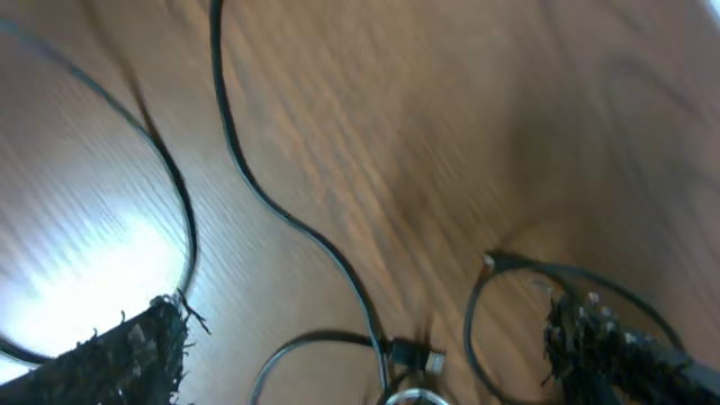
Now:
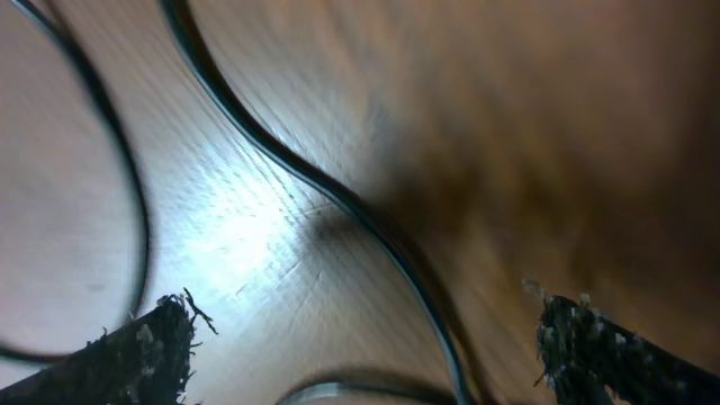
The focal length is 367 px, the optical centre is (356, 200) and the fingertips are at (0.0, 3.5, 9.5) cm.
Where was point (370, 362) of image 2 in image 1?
[330, 325]
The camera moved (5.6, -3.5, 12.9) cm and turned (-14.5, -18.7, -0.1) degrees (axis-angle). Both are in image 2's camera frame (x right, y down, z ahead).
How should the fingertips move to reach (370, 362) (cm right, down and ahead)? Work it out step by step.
In image 1: (330, 325)
Lens distortion: small
Without the rotation = (330, 325) rotated by (14.5, 18.7, 0.1) degrees = (451, 229)
Parallax in y = 229 − 362 = -133 px
Pixels from centre = 229 − 200 = 29 px
Depth = (focal length × move down − pixels from centre × move ahead) ÷ parallax = (367 × (-3.5) − 29 × 12.9) ÷ (-133) = (-1284.5 − 374.1) ÷ (-133) = -1658.6 ÷ (-133) = 12.5 cm
Right of the camera = (x − centre x) × depth ÷ focal length = (370 − 356) × 12.5 ÷ 367 = 0.5 cm
Down from the camera = (y − centre y) × depth ÷ focal length = (362 − 200) × 12.5 ÷ 367 = 5.5 cm
Offset = (right, down, depth) − fingertips = (0.5, 5.5, 12.5) − (0.0, 3.5, 9.5) = (0.5, 2.0, 3.0) cm
Would the fingertips close on that exact spot? no
